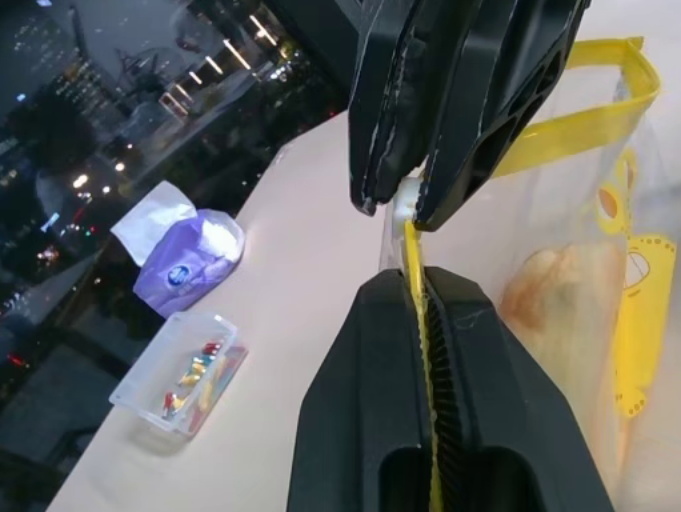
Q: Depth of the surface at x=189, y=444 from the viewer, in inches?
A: 16.4 in
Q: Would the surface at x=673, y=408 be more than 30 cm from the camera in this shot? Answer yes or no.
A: No
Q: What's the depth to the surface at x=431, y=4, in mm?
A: 97 mm
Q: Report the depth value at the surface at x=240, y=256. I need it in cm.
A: 62.5 cm
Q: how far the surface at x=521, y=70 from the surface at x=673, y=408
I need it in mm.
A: 171 mm
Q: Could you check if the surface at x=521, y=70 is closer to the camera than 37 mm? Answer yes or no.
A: No
